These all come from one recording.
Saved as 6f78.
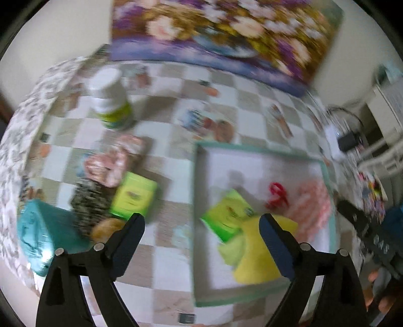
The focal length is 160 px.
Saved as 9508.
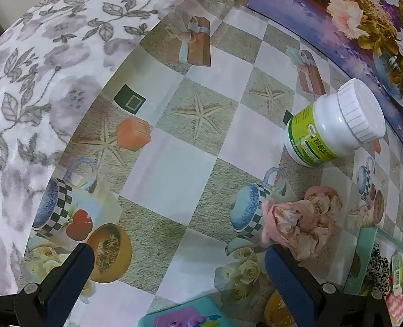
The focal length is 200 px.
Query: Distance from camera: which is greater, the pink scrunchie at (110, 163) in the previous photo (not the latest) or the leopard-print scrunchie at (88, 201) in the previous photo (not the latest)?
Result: the pink scrunchie
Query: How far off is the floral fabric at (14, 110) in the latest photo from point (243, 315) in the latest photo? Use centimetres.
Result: approx. 32.8 centimetres
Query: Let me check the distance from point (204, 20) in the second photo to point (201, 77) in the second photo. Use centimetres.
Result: approx. 10.3 centimetres
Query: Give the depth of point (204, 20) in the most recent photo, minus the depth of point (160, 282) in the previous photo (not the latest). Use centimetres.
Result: 5.1 centimetres
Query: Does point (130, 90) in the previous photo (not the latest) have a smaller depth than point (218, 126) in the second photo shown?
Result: no
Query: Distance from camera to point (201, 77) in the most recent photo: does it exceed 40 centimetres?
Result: no
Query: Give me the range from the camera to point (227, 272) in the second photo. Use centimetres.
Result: approx. 15.8 centimetres
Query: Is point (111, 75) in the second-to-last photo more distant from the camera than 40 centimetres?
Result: no
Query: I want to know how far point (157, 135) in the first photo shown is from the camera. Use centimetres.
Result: approx. 24.5 centimetres
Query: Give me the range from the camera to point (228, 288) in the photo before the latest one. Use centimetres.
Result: approx. 17.9 centimetres
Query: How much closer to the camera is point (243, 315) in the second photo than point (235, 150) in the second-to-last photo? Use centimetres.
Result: 8.6 centimetres
